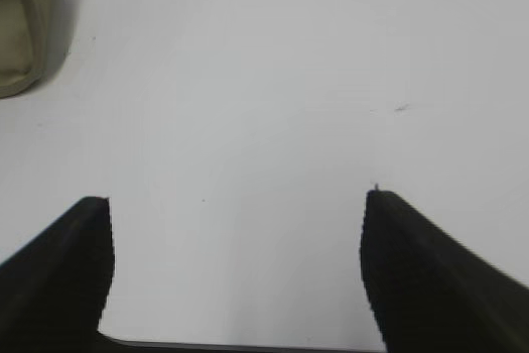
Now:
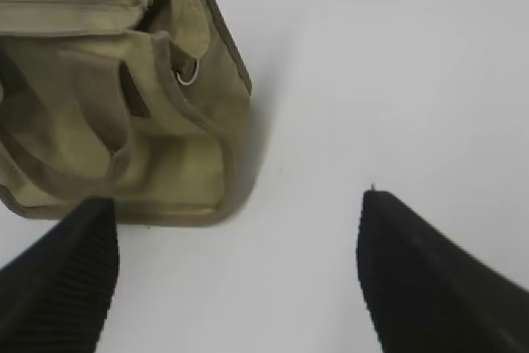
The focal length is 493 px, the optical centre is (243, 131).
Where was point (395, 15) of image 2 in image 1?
out of view
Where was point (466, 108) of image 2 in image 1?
out of view
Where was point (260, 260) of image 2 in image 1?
[80, 115]
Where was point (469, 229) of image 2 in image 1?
[264, 56]
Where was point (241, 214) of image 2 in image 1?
[56, 80]
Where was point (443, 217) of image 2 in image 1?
[243, 51]
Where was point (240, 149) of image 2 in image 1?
[48, 26]
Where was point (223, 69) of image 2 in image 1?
out of view
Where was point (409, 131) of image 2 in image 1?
out of view
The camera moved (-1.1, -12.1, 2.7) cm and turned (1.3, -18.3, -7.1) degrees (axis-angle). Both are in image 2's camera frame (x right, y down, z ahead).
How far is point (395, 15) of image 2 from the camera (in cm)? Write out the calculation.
Match in image 1: out of view, so can't triangulate
Depth ≈ 54.4 cm
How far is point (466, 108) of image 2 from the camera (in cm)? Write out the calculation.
Match in image 1: out of view, so can't triangulate
Depth ≈ 45.1 cm
